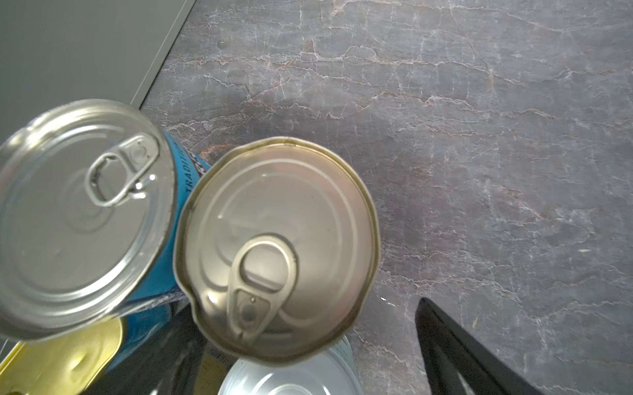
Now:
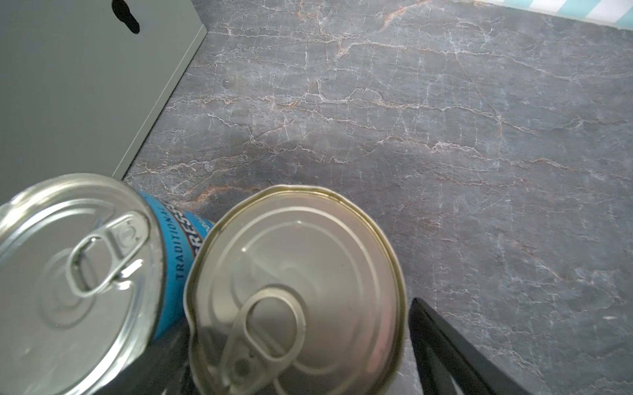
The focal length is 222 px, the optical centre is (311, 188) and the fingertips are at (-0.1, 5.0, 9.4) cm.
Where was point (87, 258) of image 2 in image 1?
[103, 176]
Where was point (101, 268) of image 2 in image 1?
[117, 183]
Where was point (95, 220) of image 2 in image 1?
[108, 143]
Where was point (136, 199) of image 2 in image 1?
[145, 124]
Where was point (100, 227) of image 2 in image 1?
[113, 147]
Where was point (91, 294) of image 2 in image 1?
[110, 203]
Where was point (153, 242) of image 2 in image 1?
[163, 158]
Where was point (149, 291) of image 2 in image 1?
[163, 197]
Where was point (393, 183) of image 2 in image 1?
[386, 136]
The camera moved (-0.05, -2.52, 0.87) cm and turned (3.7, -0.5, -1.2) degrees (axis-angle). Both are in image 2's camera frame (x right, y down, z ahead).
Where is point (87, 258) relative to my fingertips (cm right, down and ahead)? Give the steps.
In image 1: (103, 176)
Lens distortion: small
Corrected for the turn = (103, 176) rotated by (-3.7, 0.5, 1.2) degrees = (107, 186)
Shift in y = 186 - 258 = -72 px
Pixels from centre = 186 - 188 = -2 px
Depth = (focal length · move down - pixels from centre · move ahead) / shift = (222 · (-2.52) - (-2) · 0.87) / (-72) = (-559.44 - (-1.74)) / (-72) = -557.7 / (-72) = 7.7 cm
Right of the camera = (x - centre x) · depth / focal length = (87 - 311) · 7.7 / 222 = -7.8 cm
Down from the camera = (y - centre y) · depth / focal length = (258 - 188) · 7.7 / 222 = 2.4 cm
From the fingertips = (right, down, depth) - fingertips = (-7.8, 2.4, 7.7) - (-0.1, 5.0, 9.4) = (-7.7, -2.6, -1.7) cm
Between the fingers? no
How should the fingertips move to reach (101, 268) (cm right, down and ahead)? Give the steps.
In image 1: (117, 183)
Lens distortion: small
Corrected for the turn = (117, 183) rotated by (-3.7, 0.5, 1.2) degrees = (120, 193)
Shift in y = 193 - 268 = -75 px
Pixels from centre = 193 - 188 = 5 px
Depth = (focal length · move down - pixels from centre · move ahead) / shift = (222 · (-2.52) - 5 · 0.87) / (-75) = (-559.44 - 4.35) / (-75) = -563.79 / (-75) = 7.5 cm
Right of the camera ≈ -7.1 cm
Down from the camera ≈ 2.5 cm
From the fingertips = (right, down, depth) - fingertips = (-7.1, 2.5, 7.5) - (-0.1, 5.0, 9.4) = (-7.0, -2.5, -1.9) cm
Between the fingers? no
